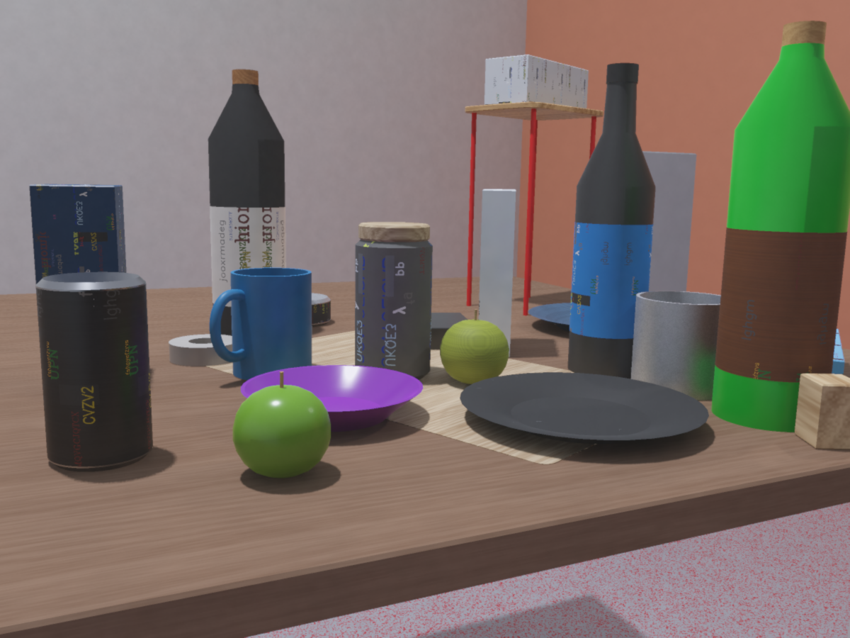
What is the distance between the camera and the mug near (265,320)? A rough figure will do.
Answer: about 0.72 meters
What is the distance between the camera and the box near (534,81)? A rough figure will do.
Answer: about 1.09 meters
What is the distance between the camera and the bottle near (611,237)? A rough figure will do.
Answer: about 0.74 meters
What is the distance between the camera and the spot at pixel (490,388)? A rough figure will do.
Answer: about 0.67 meters
